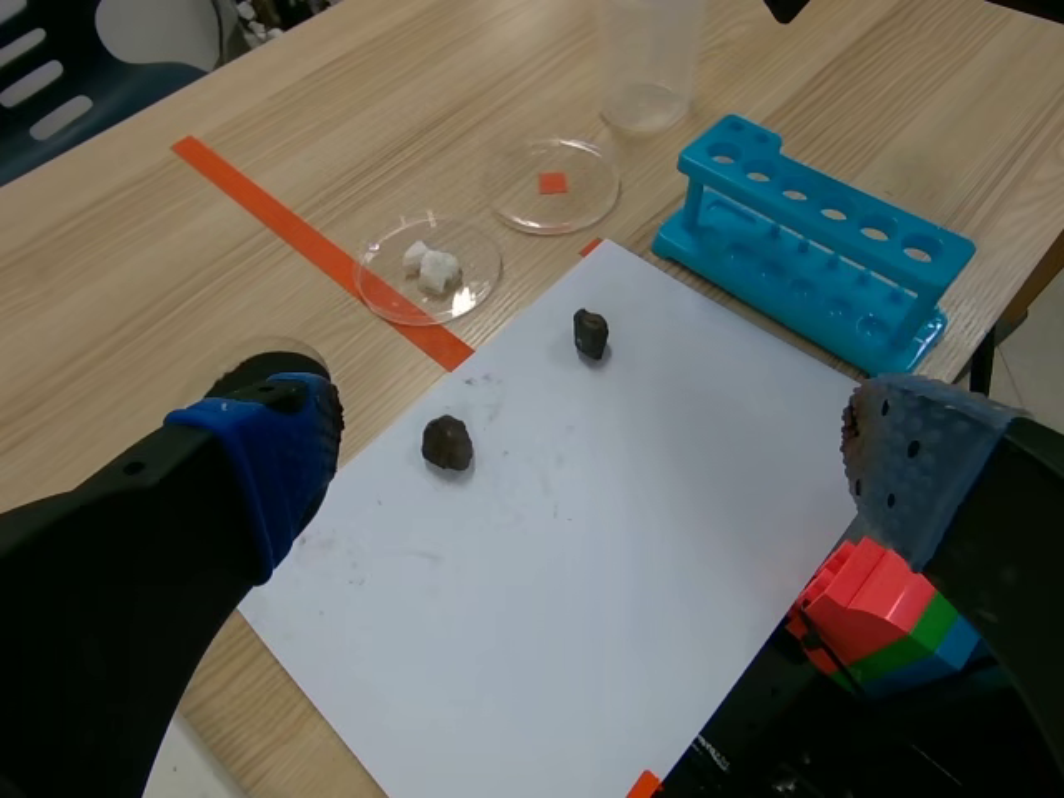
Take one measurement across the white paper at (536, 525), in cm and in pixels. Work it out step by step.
Physical size ≈ 20.9 cm
Endpoints: (397, 421), (738, 676)
Size in pixels = √((738 − 397)² + (676 − 421)²) = 426 px
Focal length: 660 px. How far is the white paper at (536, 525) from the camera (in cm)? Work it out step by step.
Distance = focal length × physical size ÷ size in pixels = 660 × 20.9 ÷ 426 = 32.4 cm
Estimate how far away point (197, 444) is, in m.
0.083
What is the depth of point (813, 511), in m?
0.315
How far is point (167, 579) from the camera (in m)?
0.078
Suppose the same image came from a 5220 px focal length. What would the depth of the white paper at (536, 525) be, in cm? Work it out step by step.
Distance = focal length × physical size ÷ size in pixels = 5220 × 20.9 ÷ 426 = 256.1 cm
